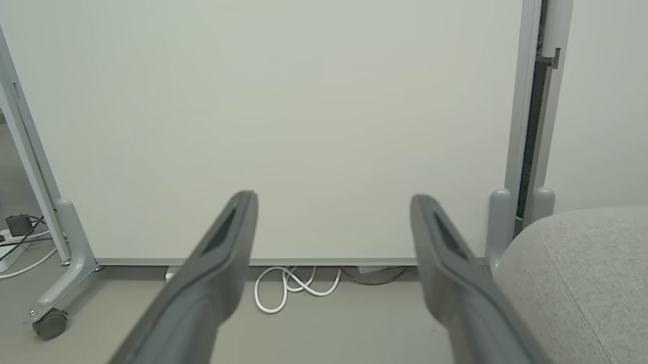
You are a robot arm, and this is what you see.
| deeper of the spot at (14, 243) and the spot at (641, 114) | the spot at (14, 243) |
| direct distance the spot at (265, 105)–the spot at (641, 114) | 67.2 centimetres |
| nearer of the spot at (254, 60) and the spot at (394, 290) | the spot at (254, 60) |
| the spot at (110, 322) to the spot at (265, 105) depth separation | 11.9 centimetres |
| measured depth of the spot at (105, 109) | 78.7 centimetres |
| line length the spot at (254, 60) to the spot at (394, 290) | 56.6 centimetres |
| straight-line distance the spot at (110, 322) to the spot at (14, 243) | 58.1 centimetres |
